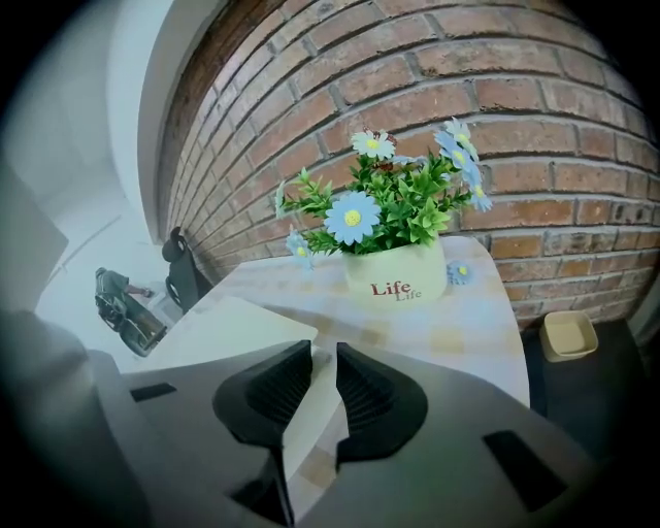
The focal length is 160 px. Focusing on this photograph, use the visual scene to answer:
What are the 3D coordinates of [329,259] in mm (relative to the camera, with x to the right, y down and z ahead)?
(2, -11, 343)

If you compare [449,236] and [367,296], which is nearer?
[367,296]

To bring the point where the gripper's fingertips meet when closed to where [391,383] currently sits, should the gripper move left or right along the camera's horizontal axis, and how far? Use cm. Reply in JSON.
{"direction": "right", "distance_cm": 3.5}

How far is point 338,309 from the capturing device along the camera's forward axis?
0.213m

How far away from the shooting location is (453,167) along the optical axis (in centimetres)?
6.4

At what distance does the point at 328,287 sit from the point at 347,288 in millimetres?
36

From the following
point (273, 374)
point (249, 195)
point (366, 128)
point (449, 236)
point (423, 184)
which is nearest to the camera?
point (273, 374)

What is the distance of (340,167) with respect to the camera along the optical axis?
0.805ft

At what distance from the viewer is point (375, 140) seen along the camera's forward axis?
4.32 inches

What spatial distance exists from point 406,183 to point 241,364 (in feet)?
0.575

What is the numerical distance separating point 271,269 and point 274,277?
6.0cm

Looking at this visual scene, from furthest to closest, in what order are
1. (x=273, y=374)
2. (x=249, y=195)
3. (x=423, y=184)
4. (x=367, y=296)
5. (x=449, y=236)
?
(x=249, y=195) > (x=449, y=236) > (x=367, y=296) > (x=423, y=184) > (x=273, y=374)

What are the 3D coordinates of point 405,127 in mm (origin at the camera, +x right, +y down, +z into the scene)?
(110, -195, 166)

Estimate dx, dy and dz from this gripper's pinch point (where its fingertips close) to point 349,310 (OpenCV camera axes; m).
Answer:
(0.034, 0.010, 0.097)

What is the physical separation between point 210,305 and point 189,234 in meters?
0.706

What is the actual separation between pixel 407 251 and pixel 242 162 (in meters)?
0.417

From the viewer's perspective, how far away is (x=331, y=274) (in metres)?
0.289

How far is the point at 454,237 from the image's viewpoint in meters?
0.218

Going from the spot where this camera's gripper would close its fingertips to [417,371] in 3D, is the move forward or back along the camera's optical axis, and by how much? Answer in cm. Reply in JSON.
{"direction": "back", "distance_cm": 4.2}

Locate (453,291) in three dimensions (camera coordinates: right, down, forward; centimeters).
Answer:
(14.6, 3.2, 15.3)

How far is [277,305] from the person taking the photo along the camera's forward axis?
281 millimetres

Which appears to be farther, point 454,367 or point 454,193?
point 454,193

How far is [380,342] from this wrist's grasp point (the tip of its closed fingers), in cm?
8.0

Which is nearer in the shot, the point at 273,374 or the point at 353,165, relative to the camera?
the point at 273,374

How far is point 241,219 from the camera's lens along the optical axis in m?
0.451

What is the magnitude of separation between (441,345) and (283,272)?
35.2cm

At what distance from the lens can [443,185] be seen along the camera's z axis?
7.8 cm
